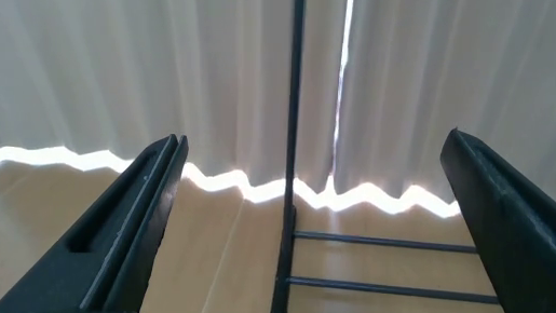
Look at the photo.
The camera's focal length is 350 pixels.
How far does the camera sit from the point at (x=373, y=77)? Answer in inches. Looks like 37.2 inches.
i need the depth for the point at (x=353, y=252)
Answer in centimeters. The point at (x=353, y=252) sits about 99.0 centimeters away.
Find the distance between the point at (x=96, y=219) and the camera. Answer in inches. About 5.5 inches from the camera.
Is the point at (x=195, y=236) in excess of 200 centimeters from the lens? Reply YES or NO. NO
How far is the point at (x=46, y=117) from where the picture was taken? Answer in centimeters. About 123.6 centimeters from the camera.
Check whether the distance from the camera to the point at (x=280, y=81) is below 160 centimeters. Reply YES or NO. YES
